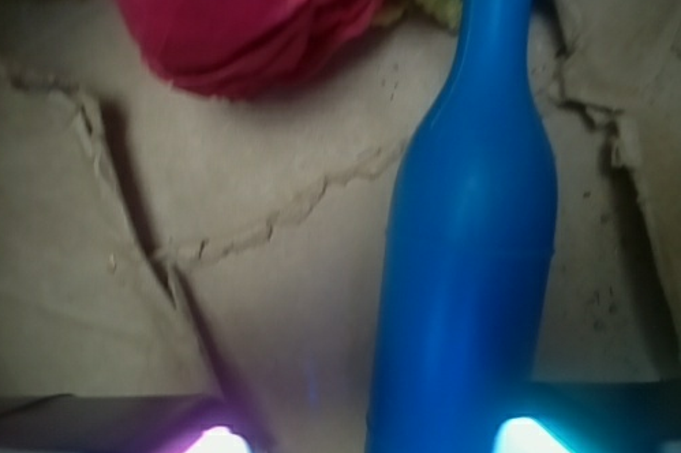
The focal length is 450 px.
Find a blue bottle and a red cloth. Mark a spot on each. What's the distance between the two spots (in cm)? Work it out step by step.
Blue bottle: pixel (474, 209), depth ≈ 8.3 cm
Red cloth: pixel (234, 15), depth ≈ 7.2 cm
Difference across the image ≈ 5.2 cm
Depth difference = 8.3 - 7.2 = 1.1 cm
Distance = √(difference across the image² + depth difference²) = √(5.2² + 1.1²) = 5.3 cm
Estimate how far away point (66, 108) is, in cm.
10.7
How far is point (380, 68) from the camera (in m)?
0.105
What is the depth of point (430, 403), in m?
0.090
